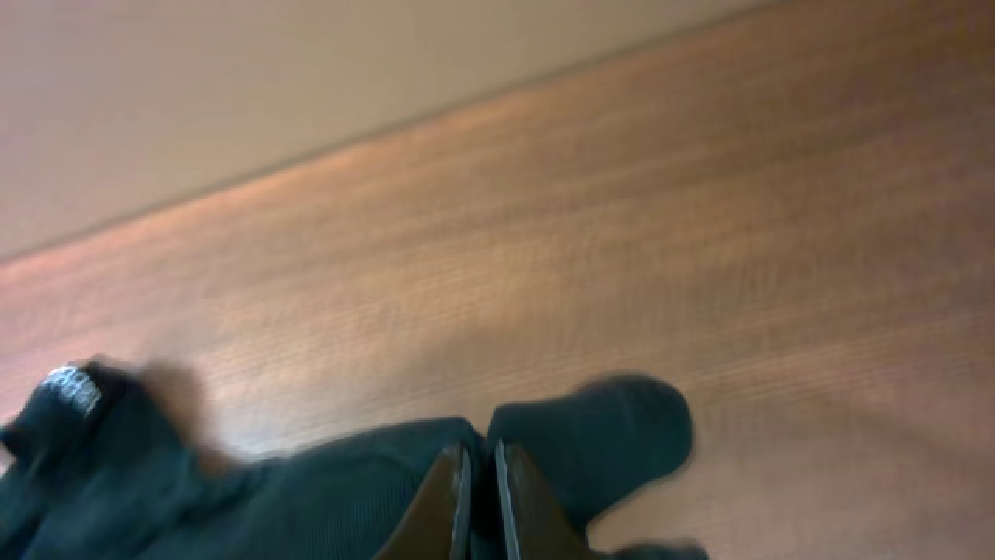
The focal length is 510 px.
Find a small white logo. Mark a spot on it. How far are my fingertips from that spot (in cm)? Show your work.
Where the fingertips would meet: pixel (491, 464), depth ~ 9.5 cm
Small white logo: pixel (67, 380), depth ~ 27.9 cm
Forward = object depth - fingertip depth = 27.9 - 9.5 = 18.4 cm
Right of the fingertips ~ -23.8 cm
Down from the fingertips ~ 2.2 cm
Distance = sqrt(forward**2 + right**2 + down**2) = sqrt(18.4**2 + (-23.8)**2 + 2.2**2) = 30.2 cm
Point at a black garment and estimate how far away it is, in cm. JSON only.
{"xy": [109, 495], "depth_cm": 27.8}
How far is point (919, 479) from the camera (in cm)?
23.0
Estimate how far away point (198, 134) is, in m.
0.347
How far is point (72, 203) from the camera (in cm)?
37.0
